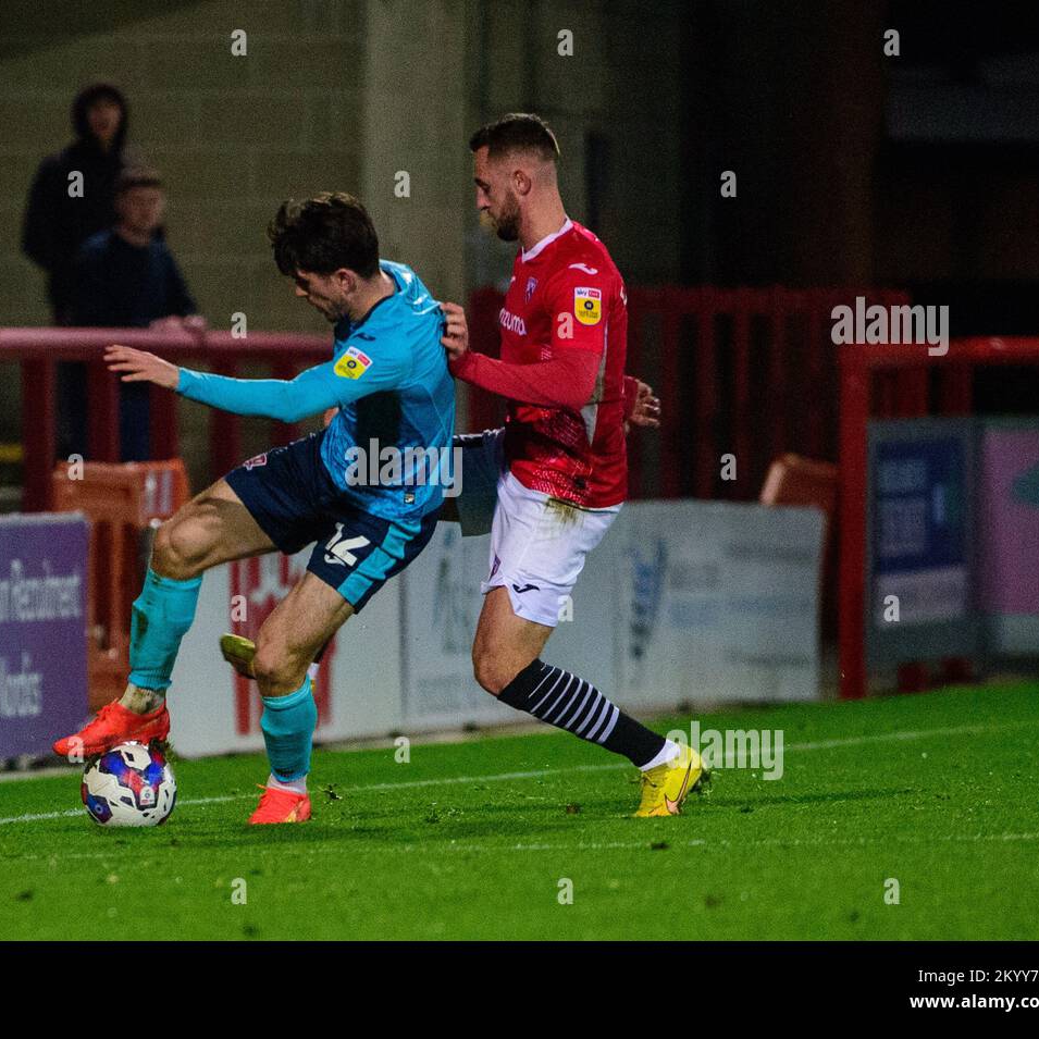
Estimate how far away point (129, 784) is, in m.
9.477
